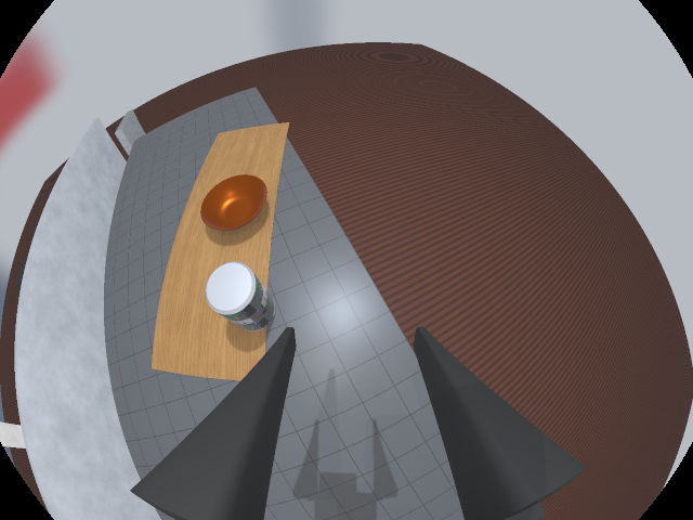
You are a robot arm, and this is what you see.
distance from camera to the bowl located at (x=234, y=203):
48cm
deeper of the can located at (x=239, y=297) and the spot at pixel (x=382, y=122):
the spot at pixel (x=382, y=122)
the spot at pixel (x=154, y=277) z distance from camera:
40cm
